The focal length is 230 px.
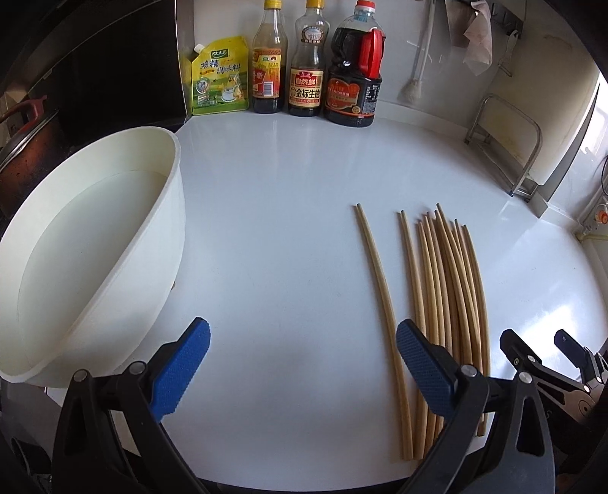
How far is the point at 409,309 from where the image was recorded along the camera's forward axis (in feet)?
0.571

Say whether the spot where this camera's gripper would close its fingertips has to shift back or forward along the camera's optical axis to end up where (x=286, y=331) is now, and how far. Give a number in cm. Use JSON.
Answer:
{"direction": "forward", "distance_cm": 2.8}

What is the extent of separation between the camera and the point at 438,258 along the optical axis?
0.201 meters

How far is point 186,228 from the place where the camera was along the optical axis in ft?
0.685

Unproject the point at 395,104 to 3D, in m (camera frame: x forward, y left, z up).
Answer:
(0.411, -0.206, 0.336)

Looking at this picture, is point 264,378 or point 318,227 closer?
point 264,378

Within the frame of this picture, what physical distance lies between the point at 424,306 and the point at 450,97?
0.514 metres

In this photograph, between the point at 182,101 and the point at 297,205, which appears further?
the point at 182,101

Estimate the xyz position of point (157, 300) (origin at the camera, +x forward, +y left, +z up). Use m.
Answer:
(0.137, 0.101, -0.031)

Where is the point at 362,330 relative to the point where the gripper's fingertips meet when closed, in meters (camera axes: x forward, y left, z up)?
(0.032, -0.044, -0.021)

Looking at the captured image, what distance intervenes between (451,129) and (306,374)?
23.98 inches

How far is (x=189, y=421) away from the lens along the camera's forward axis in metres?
0.112

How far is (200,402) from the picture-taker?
12.2cm

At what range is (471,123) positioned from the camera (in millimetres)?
407

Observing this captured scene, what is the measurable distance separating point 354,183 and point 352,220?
2.59 inches

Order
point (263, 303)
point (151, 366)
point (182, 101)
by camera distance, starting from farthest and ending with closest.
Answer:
1. point (182, 101)
2. point (263, 303)
3. point (151, 366)

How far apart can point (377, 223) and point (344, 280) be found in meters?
0.080

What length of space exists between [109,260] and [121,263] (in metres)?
0.103

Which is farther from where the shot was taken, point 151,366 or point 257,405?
point 257,405

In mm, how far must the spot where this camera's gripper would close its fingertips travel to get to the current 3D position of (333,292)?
55

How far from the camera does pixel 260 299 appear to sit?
0.172m

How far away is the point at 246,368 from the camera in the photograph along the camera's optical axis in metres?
0.141

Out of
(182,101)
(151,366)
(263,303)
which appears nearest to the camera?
(151,366)

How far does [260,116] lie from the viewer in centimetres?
38.4

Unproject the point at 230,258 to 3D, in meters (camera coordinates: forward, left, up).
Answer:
(0.192, 0.063, -0.003)

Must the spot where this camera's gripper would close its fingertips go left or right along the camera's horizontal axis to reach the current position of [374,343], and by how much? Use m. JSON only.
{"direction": "right", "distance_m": 0.053}

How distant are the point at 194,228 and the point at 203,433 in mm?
179
